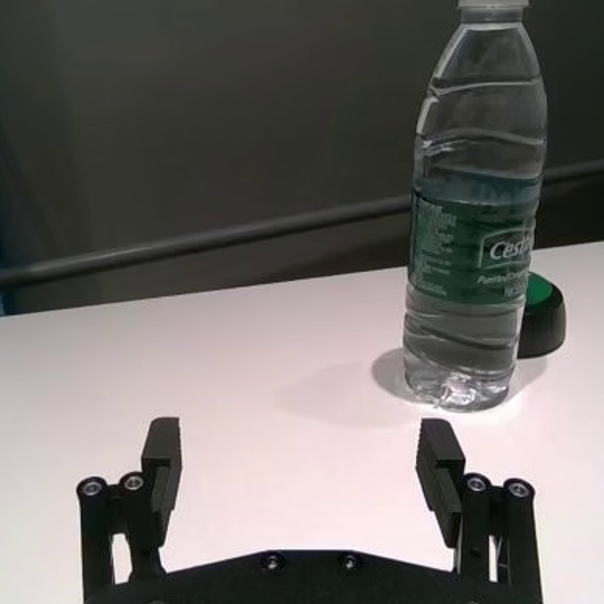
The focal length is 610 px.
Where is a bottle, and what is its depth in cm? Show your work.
Pixel: (482, 120)
Opposite edges: (414, 180), (539, 189)
Apparent span = sqrt((539 - 414)**2 + (189 - 180)**2) = 125 px
Real span ~ 5.8 cm
Depth = focal length * real span / apparent span = 610 * 5.8 / 125 = 28.3 cm
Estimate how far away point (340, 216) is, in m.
0.85
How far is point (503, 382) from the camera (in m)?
0.32
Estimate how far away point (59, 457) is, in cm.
32.1
